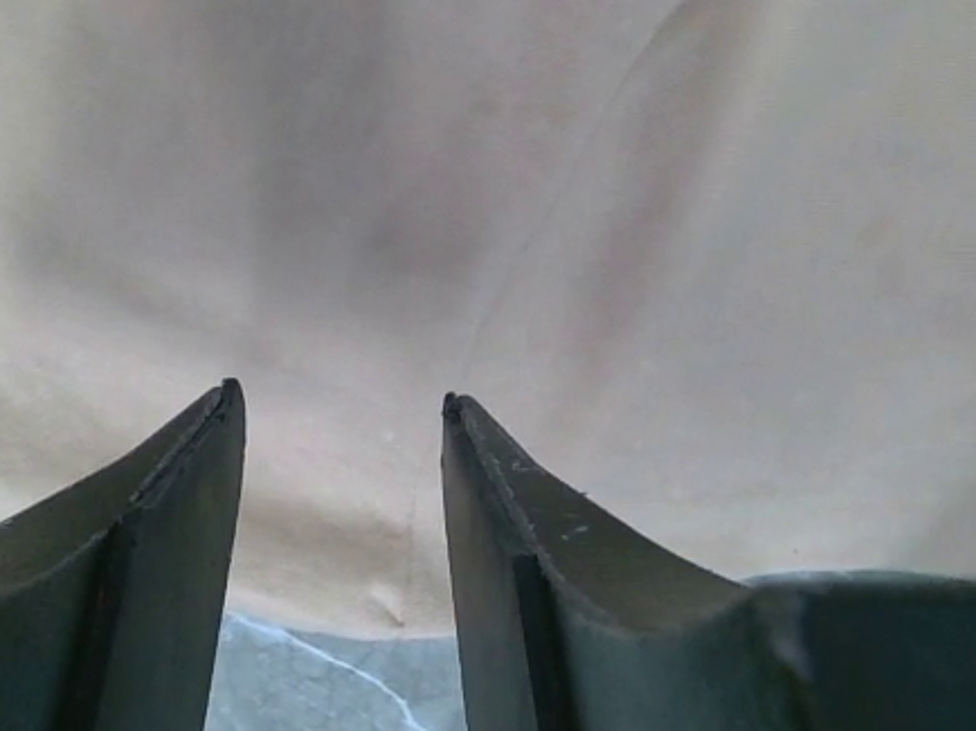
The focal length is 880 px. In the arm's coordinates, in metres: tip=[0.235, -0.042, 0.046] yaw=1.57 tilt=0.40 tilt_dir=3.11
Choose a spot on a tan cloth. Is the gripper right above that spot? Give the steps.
Tan cloth: at (637, 104)
Going straight down, the gripper lands at: (348, 302)
Gap right in the picture ~ 0.055 m
Gap up in the picture ~ 0.042 m
Picture right, in the arm's axes = (cos(yaw), sin(yaw)) = (cos(1.57), sin(1.57)) = (0.001, 1.000)
Picture up, in the arm's axes = (-sin(yaw), cos(yaw)) = (-1.000, 0.001)
Move = gap right * picture right + gap up * picture up = 0.055 * (0.001, 1.000) + 0.042 * (-1.000, 0.001) = (-0.042, 0.055) m
Target = tip + move = (0.235, -0.042) + (-0.042, 0.055) = (0.193, 0.013) m
Distance to move = sqrt((-0.042)**2 + 0.055**2) = 0.069 m
Lined up (within 0.02 m)? 0.069 >= 0.02, so no
